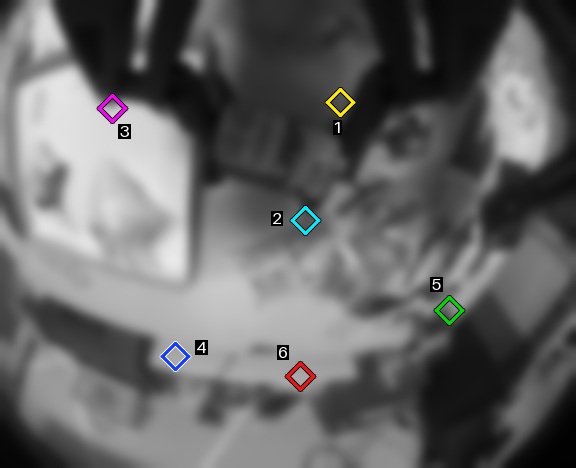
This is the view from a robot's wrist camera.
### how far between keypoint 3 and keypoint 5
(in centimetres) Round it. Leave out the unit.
57

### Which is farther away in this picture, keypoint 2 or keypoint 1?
keypoint 2

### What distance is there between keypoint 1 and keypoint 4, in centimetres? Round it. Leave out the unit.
45

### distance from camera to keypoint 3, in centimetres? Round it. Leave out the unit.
13

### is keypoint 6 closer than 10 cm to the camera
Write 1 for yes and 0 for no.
0

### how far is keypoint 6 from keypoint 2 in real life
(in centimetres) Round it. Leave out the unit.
32

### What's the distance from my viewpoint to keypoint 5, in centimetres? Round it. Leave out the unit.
31

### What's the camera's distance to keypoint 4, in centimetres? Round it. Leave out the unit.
31

